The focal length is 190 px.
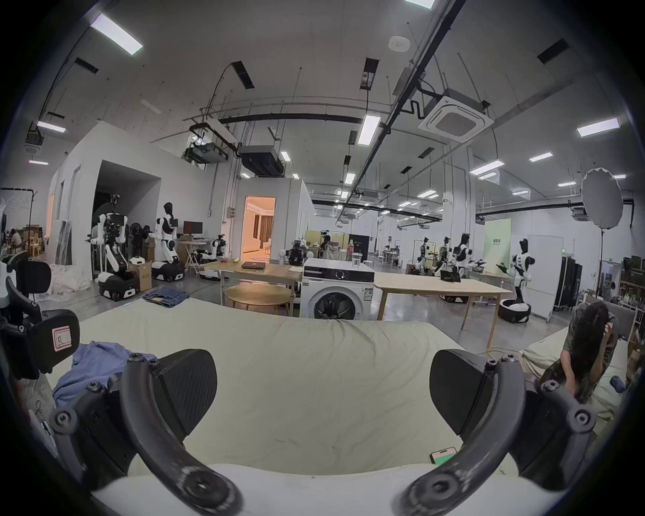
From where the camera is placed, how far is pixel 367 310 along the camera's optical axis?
1.535 meters

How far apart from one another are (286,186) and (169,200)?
380.4cm

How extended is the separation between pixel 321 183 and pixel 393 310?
275.97 inches

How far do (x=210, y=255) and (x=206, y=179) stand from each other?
342.8cm

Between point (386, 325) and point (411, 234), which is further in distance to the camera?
point (411, 234)

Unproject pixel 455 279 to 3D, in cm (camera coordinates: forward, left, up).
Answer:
(190.8, -158.2, -25.3)

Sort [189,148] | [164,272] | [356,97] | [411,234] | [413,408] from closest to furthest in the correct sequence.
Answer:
1. [413,408]
2. [164,272]
3. [356,97]
4. [189,148]
5. [411,234]

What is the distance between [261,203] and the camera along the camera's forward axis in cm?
660.6

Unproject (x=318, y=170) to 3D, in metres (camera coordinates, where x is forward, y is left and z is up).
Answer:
(8.395, 0.169, 4.124)

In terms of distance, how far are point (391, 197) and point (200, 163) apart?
7.865 m

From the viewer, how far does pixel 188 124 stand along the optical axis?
3.818 m

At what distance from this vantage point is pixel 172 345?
0.576 meters

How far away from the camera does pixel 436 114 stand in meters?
2.092

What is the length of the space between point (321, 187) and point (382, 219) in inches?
123.09

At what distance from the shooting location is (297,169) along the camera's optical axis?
328.88 inches

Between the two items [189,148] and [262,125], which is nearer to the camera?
[189,148]

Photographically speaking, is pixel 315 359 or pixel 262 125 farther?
pixel 262 125

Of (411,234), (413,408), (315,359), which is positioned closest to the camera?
(413,408)

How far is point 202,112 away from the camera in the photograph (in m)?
3.449

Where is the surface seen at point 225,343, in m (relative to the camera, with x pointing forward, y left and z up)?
(0.714, 0.425, -0.374)

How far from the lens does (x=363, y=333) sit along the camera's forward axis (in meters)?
0.974

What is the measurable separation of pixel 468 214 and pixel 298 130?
6911 millimetres

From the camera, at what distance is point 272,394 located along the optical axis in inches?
19.07
